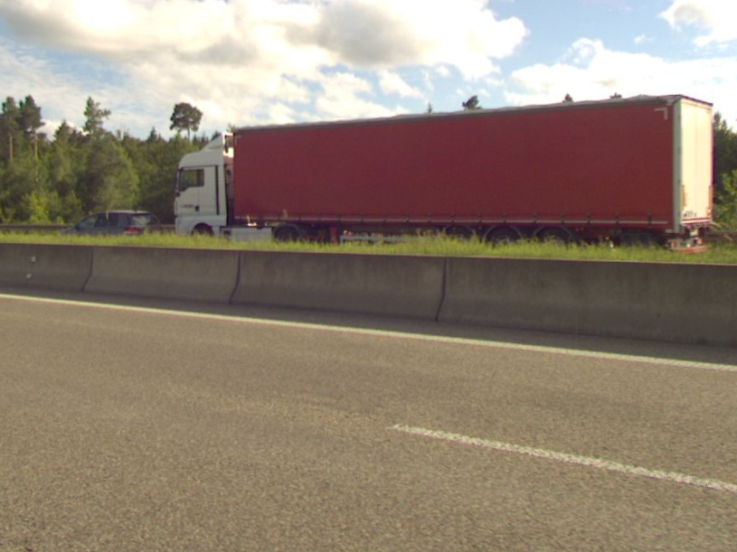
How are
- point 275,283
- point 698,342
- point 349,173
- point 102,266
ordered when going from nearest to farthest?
point 698,342, point 275,283, point 102,266, point 349,173

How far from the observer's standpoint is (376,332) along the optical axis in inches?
418

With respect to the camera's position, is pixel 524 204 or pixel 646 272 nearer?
pixel 646 272

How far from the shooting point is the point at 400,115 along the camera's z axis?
25.1 metres

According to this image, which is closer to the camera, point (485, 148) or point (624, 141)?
point (624, 141)

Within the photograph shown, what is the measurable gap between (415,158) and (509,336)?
14954 millimetres

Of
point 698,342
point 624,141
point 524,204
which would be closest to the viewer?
point 698,342

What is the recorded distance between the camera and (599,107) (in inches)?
865

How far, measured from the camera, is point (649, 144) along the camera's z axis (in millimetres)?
21321

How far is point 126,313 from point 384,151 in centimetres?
1386

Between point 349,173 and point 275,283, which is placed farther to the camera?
point 349,173

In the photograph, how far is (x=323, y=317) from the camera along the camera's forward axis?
1186 cm

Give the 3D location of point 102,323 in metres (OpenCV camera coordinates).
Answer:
(-3.41, 0.61, 11.35)

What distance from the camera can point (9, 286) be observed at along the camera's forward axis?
1647cm

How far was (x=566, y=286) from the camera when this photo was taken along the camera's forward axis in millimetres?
10656

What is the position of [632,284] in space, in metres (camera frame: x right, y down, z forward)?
(2.83, 0.06, 10.28)

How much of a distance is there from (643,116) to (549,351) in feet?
44.7

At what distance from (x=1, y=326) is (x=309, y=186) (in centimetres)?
1626

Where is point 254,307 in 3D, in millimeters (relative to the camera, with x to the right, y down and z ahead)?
(-1654, 445, 13011)

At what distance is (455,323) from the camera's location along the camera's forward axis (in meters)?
11.3

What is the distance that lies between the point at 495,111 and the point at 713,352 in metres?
14.9

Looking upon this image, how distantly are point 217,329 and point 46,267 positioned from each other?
22.1ft

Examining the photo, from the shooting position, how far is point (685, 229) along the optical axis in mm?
21523
